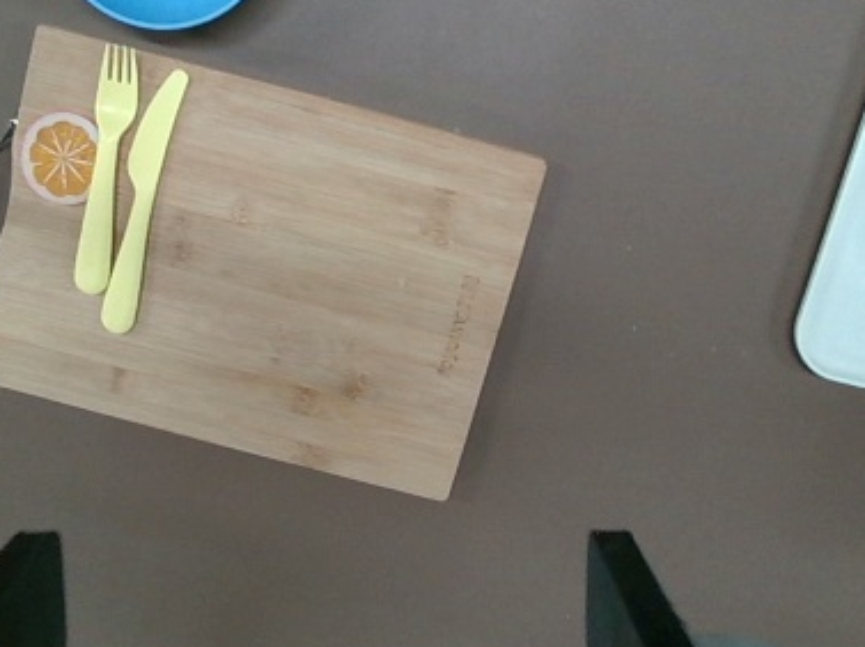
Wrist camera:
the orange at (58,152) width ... 4.7 centimetres
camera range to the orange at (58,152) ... 55.7 centimetres
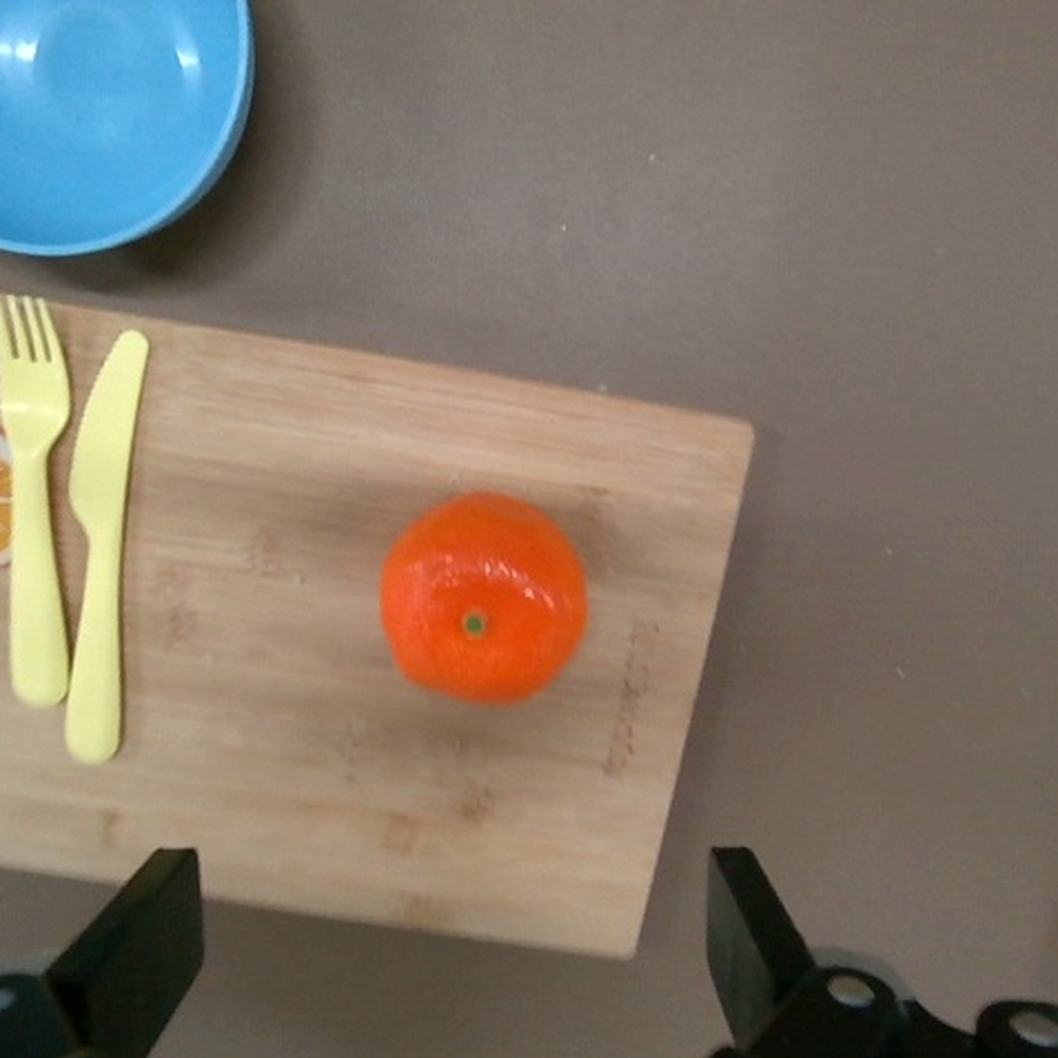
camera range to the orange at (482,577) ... 28.3 centimetres
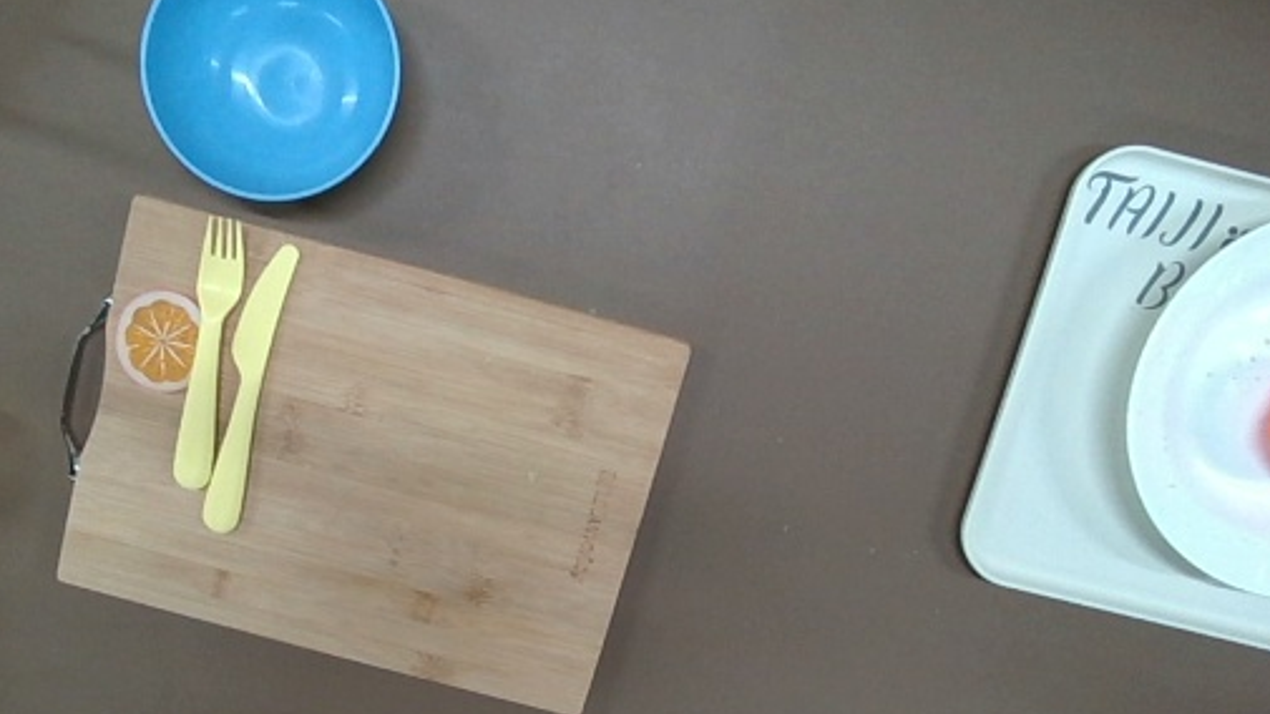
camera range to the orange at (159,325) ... 55.7 centimetres
